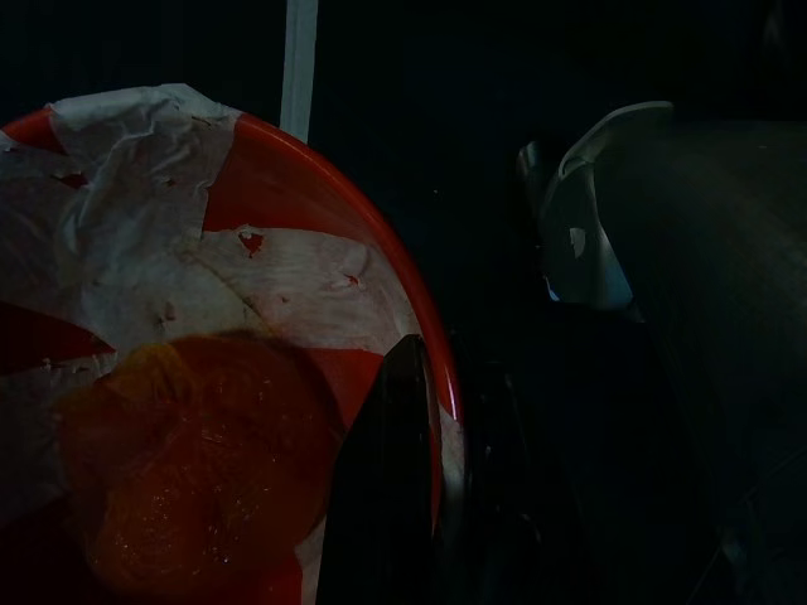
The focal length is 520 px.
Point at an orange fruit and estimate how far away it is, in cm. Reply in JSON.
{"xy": [189, 454], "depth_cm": 13.4}
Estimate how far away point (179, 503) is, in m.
0.130
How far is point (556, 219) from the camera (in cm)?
33.5
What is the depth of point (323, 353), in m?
0.143
